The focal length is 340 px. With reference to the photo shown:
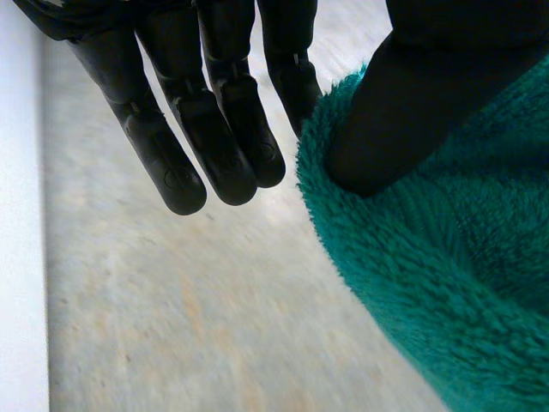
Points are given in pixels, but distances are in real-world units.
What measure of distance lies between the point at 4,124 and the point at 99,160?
17.0cm

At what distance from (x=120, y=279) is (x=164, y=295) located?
0.281 feet

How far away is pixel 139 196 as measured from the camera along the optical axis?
0.651 m

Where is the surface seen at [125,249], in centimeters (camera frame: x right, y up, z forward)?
(-26.4, -7.1, 59.2)

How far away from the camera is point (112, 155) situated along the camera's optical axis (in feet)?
2.339

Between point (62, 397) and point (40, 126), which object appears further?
point (40, 126)

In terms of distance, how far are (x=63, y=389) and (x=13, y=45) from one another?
77.8cm

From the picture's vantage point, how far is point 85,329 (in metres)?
0.522

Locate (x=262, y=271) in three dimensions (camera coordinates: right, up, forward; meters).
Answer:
(-0.020, -0.103, 0.551)

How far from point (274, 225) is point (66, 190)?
43.0 cm

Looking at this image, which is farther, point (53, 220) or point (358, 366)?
point (53, 220)

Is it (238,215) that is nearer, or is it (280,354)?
(280,354)

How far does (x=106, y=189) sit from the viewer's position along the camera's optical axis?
0.666m

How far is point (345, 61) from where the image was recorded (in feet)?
2.788

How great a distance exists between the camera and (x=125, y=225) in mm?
619

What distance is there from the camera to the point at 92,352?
50.3 cm

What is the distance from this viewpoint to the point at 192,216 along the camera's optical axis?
61.9 centimetres
